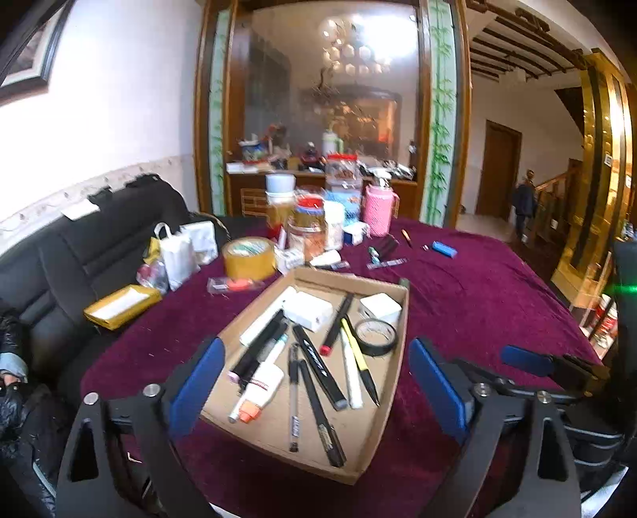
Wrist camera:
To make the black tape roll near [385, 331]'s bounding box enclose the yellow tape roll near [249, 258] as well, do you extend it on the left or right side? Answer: Left
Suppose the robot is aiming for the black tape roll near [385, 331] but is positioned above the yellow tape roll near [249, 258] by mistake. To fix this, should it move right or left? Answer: Right
